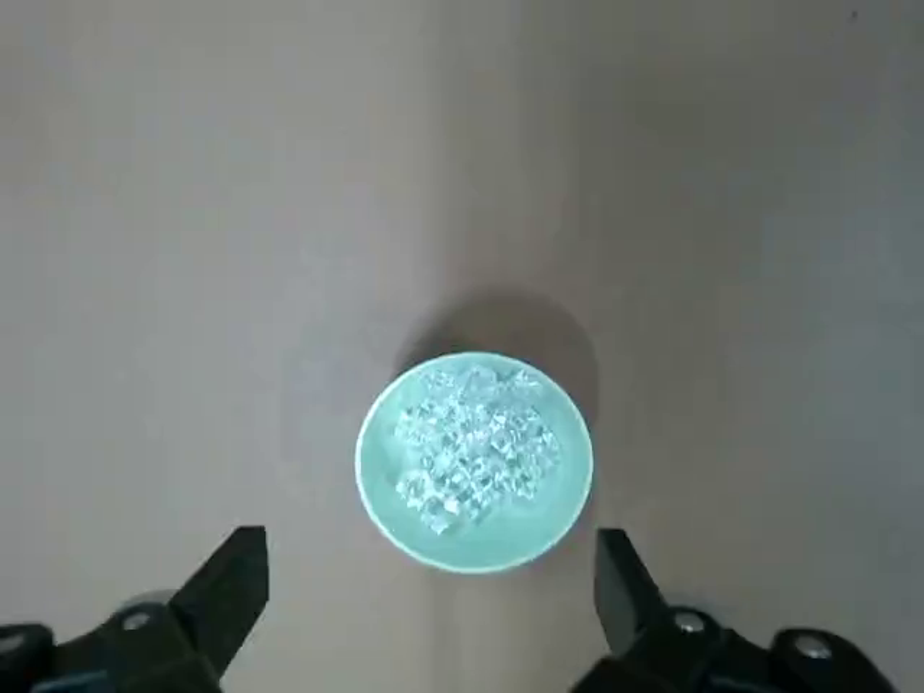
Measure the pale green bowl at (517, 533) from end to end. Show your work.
Actual size ≈ 13.5 cm
Endpoints: (355, 462), (592, 462)
Size in pixels = 592 - 355 = 237 px
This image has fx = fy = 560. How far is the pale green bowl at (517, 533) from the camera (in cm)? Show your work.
Distance = focal length * actual size / size in pixels = 560 * 13.5 / 237 = 31.9 cm
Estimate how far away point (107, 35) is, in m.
0.323
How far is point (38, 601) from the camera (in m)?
0.403
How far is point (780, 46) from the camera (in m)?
0.318
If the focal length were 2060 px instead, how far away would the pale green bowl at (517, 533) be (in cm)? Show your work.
Distance = focal length * actual size / size in pixels = 2060 * 13.5 / 237 = 117.3 cm
